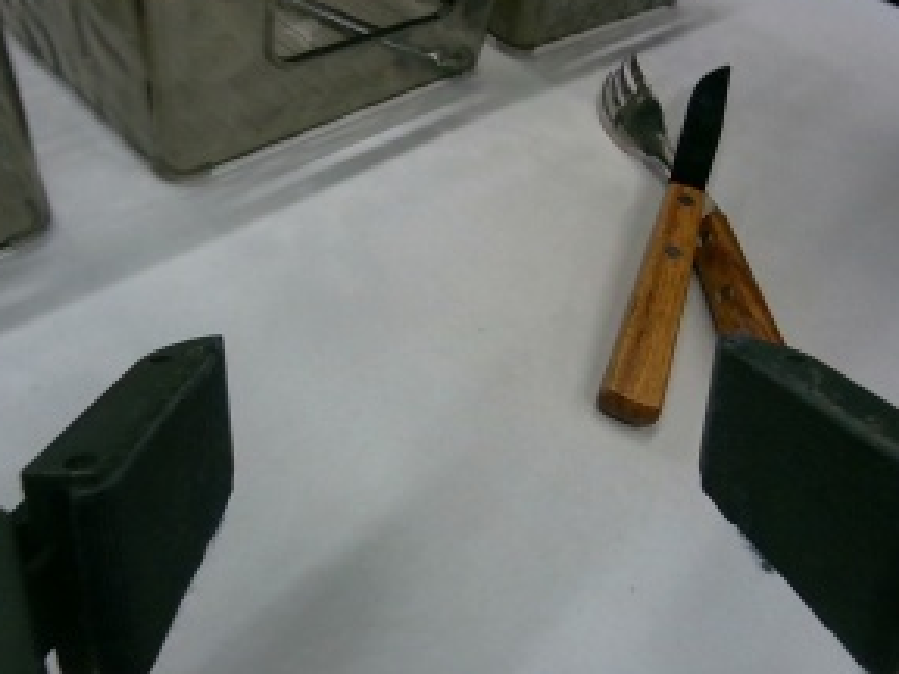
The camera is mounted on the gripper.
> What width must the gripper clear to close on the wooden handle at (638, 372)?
1.4 centimetres
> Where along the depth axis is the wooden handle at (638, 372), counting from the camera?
18.0 centimetres
